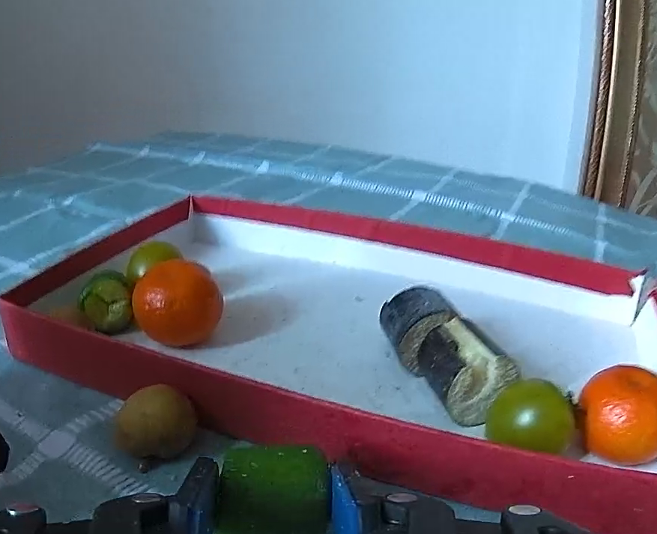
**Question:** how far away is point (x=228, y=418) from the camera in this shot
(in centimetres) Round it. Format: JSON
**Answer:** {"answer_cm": 20}

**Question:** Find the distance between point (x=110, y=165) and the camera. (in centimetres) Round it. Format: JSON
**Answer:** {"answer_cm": 63}

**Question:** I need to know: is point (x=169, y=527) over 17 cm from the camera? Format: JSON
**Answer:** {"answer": false}

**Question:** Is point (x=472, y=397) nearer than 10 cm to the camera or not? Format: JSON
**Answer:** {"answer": false}

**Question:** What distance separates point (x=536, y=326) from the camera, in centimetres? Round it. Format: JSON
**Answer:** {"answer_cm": 30}

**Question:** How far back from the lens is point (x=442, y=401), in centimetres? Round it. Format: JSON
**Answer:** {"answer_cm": 22}

